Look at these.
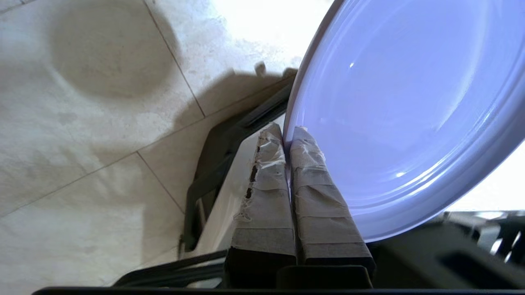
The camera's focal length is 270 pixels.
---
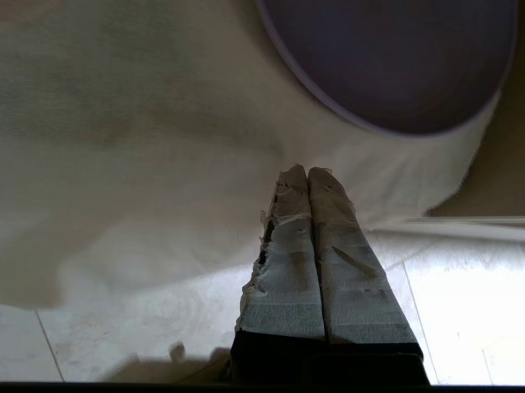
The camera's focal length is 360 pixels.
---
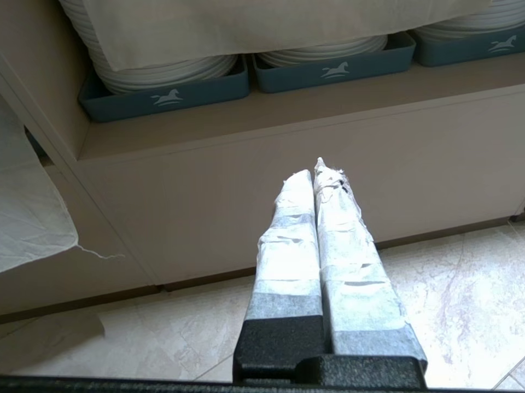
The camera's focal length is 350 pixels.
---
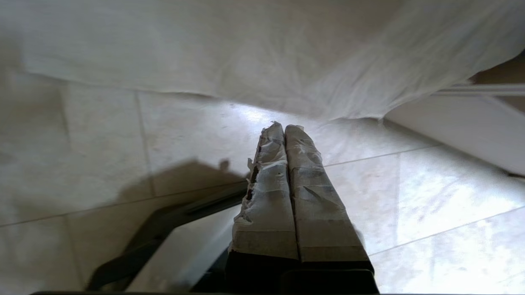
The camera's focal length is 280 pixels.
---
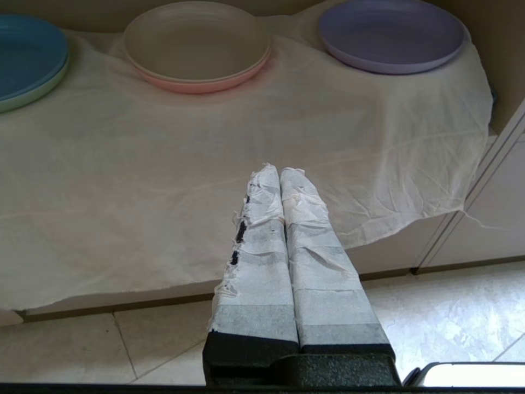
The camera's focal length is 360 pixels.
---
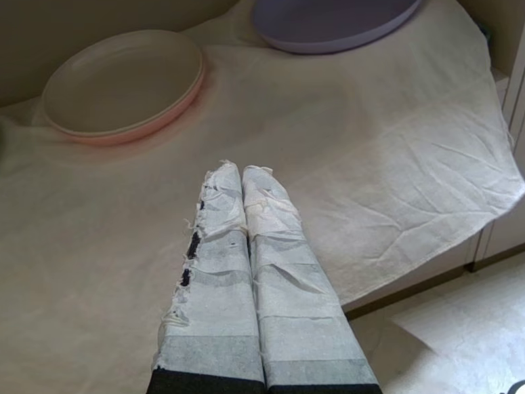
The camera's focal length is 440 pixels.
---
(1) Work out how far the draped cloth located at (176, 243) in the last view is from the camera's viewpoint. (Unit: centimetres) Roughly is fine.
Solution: Roughly 44 cm
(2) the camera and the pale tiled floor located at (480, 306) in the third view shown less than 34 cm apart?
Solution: Nope
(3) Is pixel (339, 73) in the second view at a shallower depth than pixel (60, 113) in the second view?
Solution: Nope
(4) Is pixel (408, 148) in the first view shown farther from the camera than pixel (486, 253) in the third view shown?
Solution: Nope
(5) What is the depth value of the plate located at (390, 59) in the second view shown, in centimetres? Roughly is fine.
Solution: Roughly 22 cm
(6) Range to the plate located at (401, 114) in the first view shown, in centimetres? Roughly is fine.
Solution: Roughly 18 cm
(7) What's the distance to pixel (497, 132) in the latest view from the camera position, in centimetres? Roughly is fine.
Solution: Roughly 53 cm
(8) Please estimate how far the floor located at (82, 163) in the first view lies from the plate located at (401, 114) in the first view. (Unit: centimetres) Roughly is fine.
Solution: Roughly 65 cm
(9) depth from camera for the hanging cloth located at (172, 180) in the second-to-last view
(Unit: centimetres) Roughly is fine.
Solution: Roughly 42 cm
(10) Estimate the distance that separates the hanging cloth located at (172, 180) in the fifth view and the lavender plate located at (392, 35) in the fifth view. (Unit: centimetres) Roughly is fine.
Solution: Roughly 38 cm
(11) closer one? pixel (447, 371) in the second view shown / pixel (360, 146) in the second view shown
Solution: Pixel (360, 146) in the second view shown
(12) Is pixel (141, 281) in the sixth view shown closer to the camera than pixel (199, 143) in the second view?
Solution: Nope
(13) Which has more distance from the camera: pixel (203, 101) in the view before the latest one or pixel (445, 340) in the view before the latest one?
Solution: Pixel (445, 340) in the view before the latest one
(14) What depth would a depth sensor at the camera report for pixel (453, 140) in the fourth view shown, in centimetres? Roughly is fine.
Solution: Roughly 72 cm
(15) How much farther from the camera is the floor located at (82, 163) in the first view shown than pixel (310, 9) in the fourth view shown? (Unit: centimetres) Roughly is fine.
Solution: 36 cm
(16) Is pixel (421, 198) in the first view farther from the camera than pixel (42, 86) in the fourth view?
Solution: Nope
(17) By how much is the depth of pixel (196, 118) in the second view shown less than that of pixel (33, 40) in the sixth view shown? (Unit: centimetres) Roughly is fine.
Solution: 42 cm
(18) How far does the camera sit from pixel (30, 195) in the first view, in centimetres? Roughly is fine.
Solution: Roughly 58 cm
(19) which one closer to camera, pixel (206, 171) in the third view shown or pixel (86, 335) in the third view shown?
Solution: Pixel (206, 171) in the third view shown
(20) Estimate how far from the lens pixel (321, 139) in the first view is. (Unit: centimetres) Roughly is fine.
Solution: Roughly 16 cm
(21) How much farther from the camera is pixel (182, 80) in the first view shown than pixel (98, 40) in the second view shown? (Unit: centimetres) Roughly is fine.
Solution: 41 cm
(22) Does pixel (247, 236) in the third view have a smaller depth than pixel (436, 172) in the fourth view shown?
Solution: Yep
